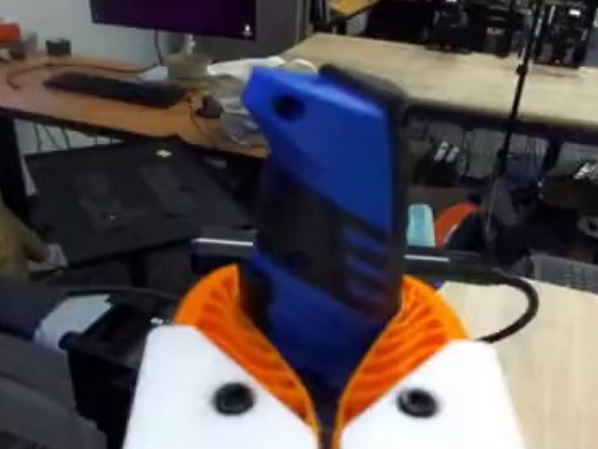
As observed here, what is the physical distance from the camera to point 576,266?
1.178 meters

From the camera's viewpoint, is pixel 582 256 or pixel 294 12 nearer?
pixel 582 256

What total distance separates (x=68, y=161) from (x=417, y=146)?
1.863m

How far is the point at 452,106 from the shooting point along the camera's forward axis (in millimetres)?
2018

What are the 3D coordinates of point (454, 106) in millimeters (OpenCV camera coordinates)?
(531, -404, 2018)

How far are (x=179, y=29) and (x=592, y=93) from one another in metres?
1.574

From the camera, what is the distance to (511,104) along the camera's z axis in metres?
2.058

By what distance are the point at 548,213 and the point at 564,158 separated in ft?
3.195

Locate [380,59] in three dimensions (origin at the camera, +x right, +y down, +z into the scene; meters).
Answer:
(0.349, -0.711, 2.551)

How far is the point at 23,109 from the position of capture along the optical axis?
1644mm

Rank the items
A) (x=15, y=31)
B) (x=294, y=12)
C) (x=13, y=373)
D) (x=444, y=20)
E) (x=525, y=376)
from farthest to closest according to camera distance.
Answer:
(x=294, y=12), (x=444, y=20), (x=15, y=31), (x=525, y=376), (x=13, y=373)

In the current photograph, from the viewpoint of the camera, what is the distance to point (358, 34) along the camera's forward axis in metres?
4.235

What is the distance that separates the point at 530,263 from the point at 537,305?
2.937ft

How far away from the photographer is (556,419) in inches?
23.59

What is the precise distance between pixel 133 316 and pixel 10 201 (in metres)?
2.302

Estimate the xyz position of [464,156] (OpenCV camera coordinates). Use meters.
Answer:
(0.881, -0.363, 3.146)

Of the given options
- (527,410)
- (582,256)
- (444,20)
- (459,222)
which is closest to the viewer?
(527,410)

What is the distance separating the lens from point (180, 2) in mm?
1817

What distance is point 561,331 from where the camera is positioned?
73.1cm

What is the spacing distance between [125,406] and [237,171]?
1.103 meters

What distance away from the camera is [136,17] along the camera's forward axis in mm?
1899

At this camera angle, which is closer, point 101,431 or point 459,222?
point 101,431
